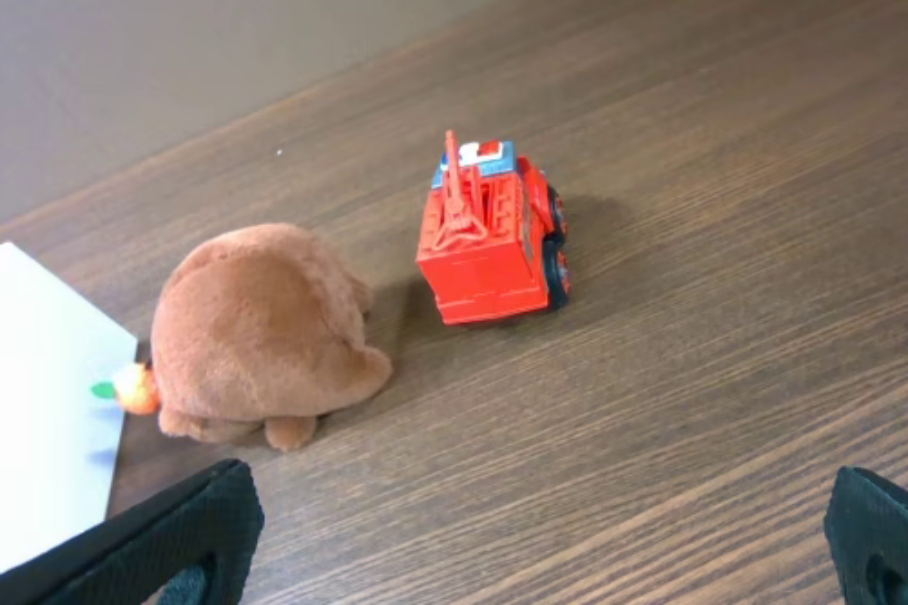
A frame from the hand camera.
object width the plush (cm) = 10.0
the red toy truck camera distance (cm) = 24.9
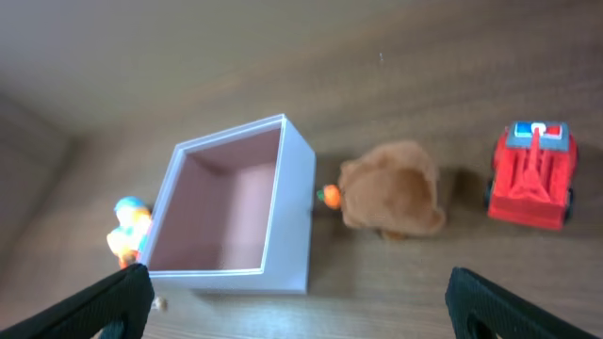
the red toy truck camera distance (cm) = 23.0
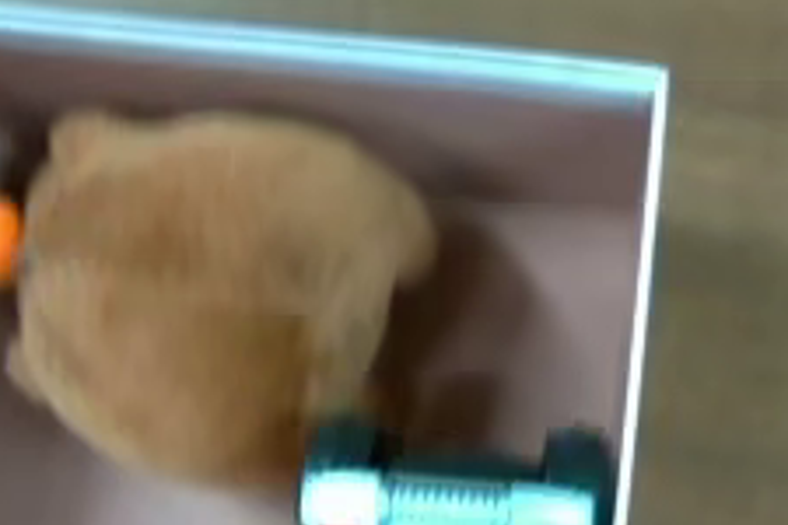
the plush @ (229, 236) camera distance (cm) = 26.3
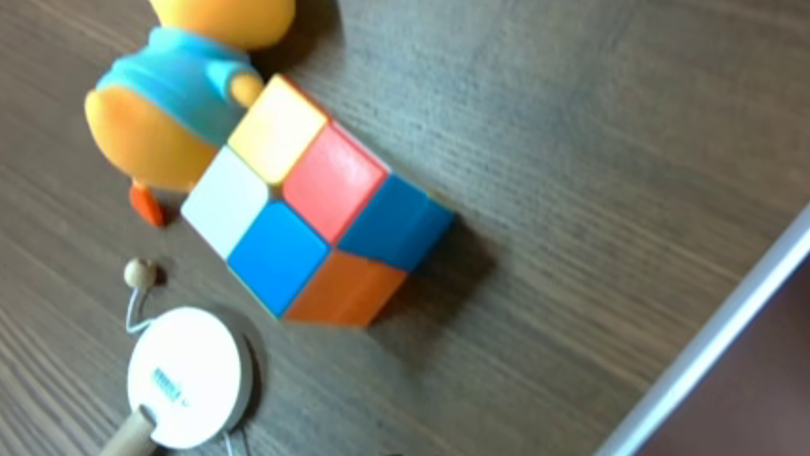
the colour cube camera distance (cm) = 15.7
